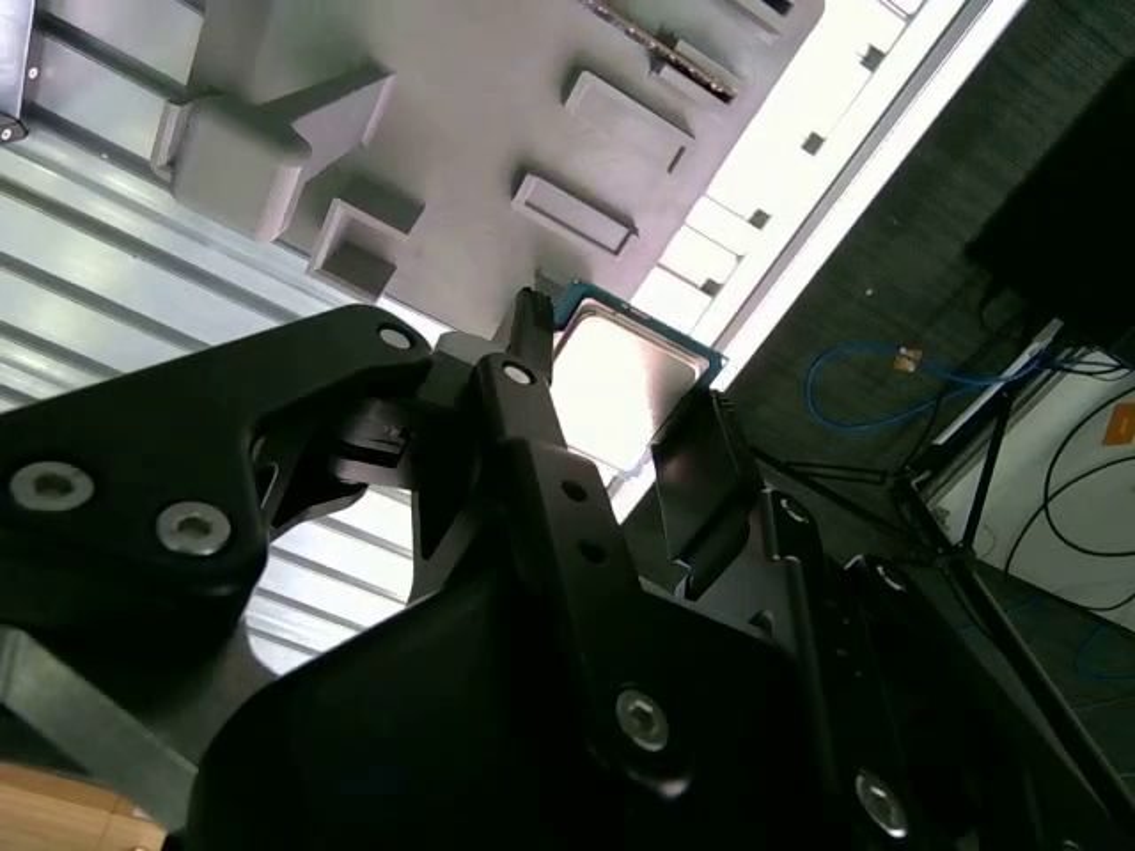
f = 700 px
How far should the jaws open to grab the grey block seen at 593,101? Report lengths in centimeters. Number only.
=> 1.8
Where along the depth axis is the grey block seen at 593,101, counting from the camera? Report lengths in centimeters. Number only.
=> 29.1
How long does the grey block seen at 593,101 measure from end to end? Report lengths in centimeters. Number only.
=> 5.5
